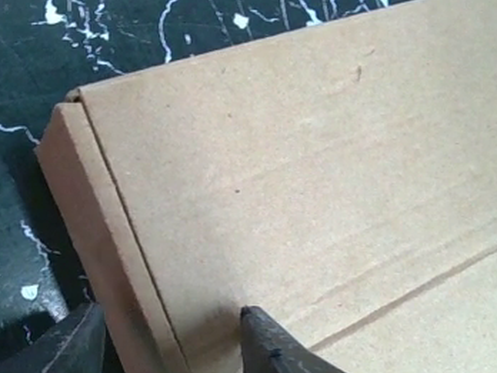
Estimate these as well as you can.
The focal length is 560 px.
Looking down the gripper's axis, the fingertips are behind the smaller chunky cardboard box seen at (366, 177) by 4.6 centimeters.
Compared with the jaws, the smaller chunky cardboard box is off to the right.
